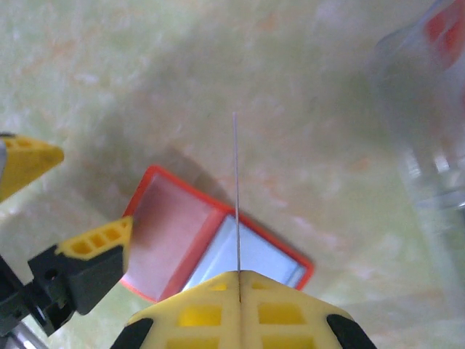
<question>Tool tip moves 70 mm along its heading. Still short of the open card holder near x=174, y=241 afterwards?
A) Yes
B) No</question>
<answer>A) Yes</answer>
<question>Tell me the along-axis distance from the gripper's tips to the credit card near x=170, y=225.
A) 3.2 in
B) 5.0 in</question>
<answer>B) 5.0 in</answer>
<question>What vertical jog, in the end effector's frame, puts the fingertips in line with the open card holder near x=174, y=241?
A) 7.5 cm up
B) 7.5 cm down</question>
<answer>B) 7.5 cm down</answer>
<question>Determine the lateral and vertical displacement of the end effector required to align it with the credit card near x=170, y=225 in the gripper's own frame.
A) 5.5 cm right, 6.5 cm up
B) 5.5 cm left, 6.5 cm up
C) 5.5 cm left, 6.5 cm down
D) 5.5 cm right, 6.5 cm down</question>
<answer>C) 5.5 cm left, 6.5 cm down</answer>
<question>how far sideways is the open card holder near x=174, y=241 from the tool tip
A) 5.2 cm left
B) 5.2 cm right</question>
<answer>A) 5.2 cm left</answer>
